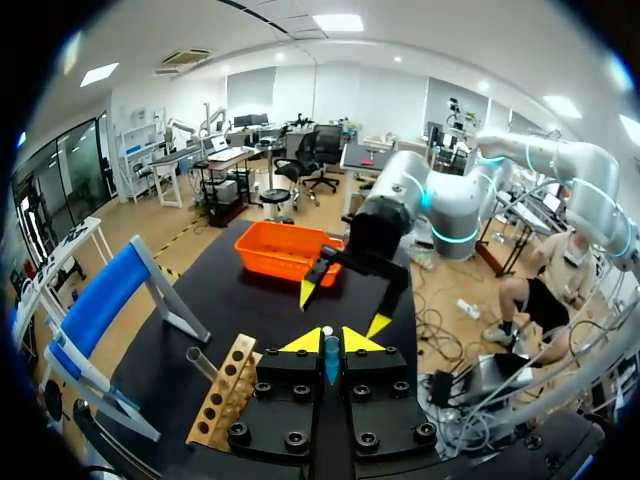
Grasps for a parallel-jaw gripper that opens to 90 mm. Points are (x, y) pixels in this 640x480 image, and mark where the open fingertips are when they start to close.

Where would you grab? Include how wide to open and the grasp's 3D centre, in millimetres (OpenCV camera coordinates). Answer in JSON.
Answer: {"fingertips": [[193, 374], [213, 353]], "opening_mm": 42, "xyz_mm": [-161, 144, 205]}

